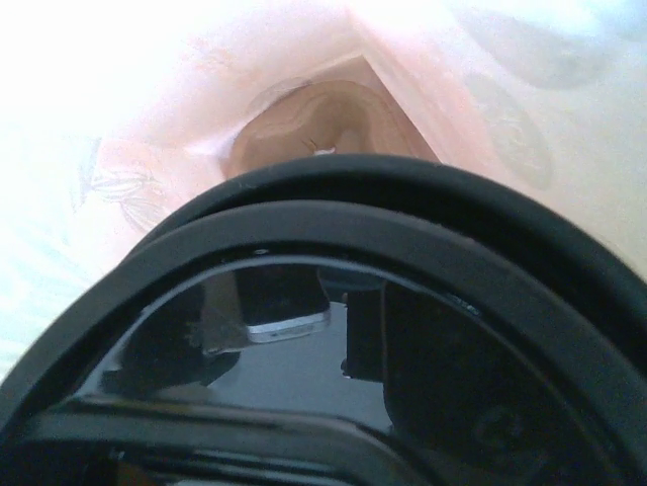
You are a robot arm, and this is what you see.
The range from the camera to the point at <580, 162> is 24.8 centimeters.
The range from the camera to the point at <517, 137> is 25.3 centimeters.
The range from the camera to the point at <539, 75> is 24.9 centimeters.
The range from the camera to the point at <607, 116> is 24.4 centimeters.
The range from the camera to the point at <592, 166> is 24.7 centimeters.
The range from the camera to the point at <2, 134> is 32.1 centimeters.
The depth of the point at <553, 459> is 5.7 centimeters.
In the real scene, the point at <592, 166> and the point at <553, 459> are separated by 24.5 centimeters, point to point.
